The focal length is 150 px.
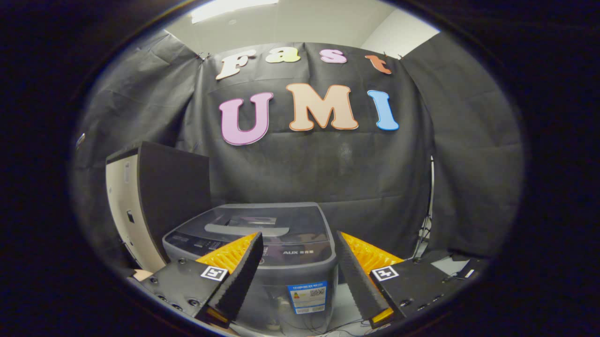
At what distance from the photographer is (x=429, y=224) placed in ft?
2.470

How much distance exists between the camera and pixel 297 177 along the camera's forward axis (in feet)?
2.207

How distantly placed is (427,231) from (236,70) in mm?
1766

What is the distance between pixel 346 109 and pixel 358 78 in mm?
285

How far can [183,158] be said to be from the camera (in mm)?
327

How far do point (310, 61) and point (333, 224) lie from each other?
41.01 inches

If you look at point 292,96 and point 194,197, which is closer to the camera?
point 194,197

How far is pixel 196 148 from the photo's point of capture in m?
0.687

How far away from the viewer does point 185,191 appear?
33.9 cm

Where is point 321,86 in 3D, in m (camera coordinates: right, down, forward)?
(0.089, -0.511, 0.651)

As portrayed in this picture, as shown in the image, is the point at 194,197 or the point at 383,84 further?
the point at 383,84

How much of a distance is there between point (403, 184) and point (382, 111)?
45.3cm

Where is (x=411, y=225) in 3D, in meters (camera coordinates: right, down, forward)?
(0.640, 0.345, 0.697)

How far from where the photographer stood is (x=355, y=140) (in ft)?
2.197

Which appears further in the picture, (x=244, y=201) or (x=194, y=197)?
(x=244, y=201)

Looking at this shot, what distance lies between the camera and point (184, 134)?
0.661m

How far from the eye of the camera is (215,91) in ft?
2.194

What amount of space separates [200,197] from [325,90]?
754 mm

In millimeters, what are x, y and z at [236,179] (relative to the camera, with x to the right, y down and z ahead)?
(-322, 29, 688)

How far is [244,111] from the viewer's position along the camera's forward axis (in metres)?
0.661

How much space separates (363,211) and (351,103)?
61.1cm
